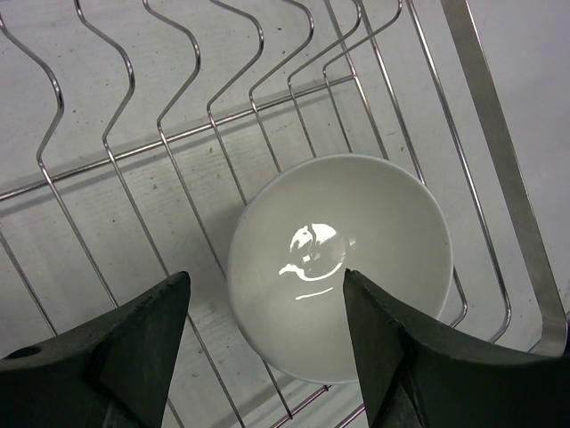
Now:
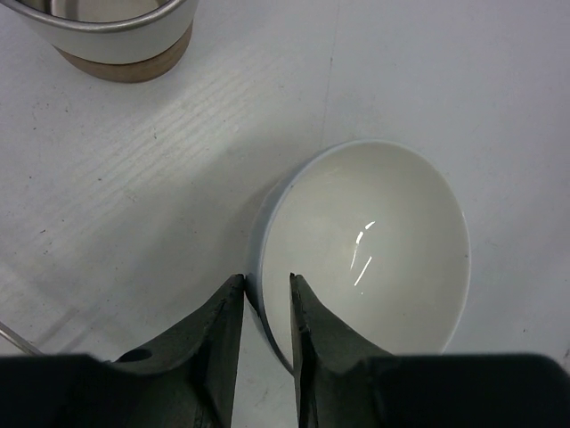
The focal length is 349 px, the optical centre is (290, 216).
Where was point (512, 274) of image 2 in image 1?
[548, 202]
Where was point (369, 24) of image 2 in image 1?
[503, 17]
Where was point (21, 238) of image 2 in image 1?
[332, 23]
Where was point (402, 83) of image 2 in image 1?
[511, 55]
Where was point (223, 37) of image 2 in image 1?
out of view
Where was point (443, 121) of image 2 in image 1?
[526, 87]
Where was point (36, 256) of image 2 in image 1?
[335, 36]
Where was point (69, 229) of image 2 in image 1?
[354, 33]
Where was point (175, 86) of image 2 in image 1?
out of view
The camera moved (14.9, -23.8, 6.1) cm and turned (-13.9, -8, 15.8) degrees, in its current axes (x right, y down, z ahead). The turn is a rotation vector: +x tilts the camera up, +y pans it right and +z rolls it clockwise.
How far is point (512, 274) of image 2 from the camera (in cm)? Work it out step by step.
In image 1: (548, 202)
Lens distortion: small
With the camera's turn undone = (548, 202) rotated by (13.9, 8, -15.8) degrees = (626, 14)
Shift in y = 14 − 274 = -260 px
Pixels from centre = 14 − 216 = -202 px
Depth = (focal length × move down − pixels from centre × move ahead) / shift = (349 × (-23.8) − (-202) × 6.1) / (-260) = (-8306.2 − (-1232.2)) / (-260) = -7074 / (-260) = 27.2 cm
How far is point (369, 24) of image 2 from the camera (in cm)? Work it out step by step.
In image 1: (503, 17)
Lens distortion: small
With the camera's turn undone = (503, 17) rotated by (13.9, 8, -15.8) degrees = (538, -232)
Shift in y = -232 − 24 = -256 px
Pixels from centre = -232 − 216 = -448 px
Depth = (focal length × move down − pixels from centre × move ahead) / shift = (349 × (-23.8) − (-448) × 6.1) / (-256) = (-8306.2 − (-2732.8)) / (-256) = -5573.4 / (-256) = 21.8 cm
